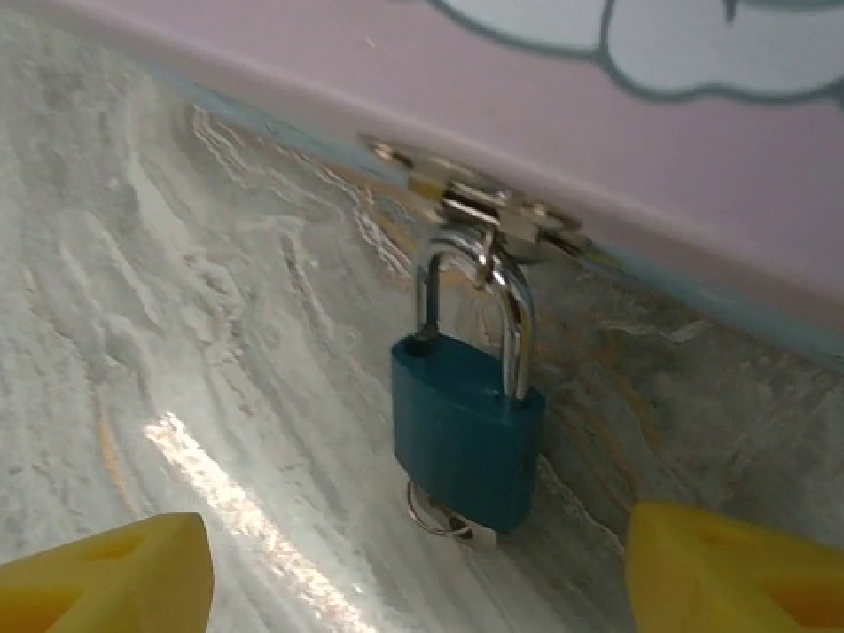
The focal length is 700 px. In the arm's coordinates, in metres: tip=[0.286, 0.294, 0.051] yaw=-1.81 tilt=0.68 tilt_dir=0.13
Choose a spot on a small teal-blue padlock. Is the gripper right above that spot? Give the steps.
Small teal-blue padlock: at (463, 424)
Spot straight below the gripper: (445, 523)
Offset right in the image ~ 0.006 m
Offset up in the image ~ 0.015 m
Image right, in the arm's axes = (cos(yaw), sin(yaw)) = (cos(-1.81), sin(-1.81)) = (-0.237, -0.972)
Image up, in the arm's axes = (-sin(yaw), cos(yaw)) = (0.972, -0.237)
Move = offset right * image right + offset up * image up = 0.006 * (-0.237, -0.972) + 0.015 * (0.972, -0.237) = (0.013, -0.009) m
New position = tip + move = (0.286, 0.294) + (0.013, -0.009) = (0.299, 0.285) m
Distance to move = sqrt(0.013**2 + (-0.009)**2) = 0.016 m
Lined up (within 0.02 m)? 0.016 < 0.02, so yes
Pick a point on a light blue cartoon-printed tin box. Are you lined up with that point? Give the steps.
Light blue cartoon-printed tin box: at (550, 32)
Spot straight below the gripper: (445, 523)
Offset right in the image ~ 0.024 m
Offset up in the image ~ 0.046 m
Image right, in the arm's axes = (cos(yaw), sin(yaw)) = (cos(-1.81), sin(-1.81)) = (-0.237, -0.972)
Image up, in the arm's axes = (-sin(yaw), cos(yaw)) = (0.972, -0.237)
Move = offset right * image right + offset up * image up = 0.024 * (-0.237, -0.972) + 0.046 * (0.972, -0.237) = (0.039, -0.034) m
New position = tip + move = (0.286, 0.294) + (0.039, -0.034) = (0.325, 0.260) m
Distance to move = sqrt(0.039**2 + (-0.034)**2) = 0.052 m
Lined up (within 0.02 m)? 0.052 >= 0.02, so no
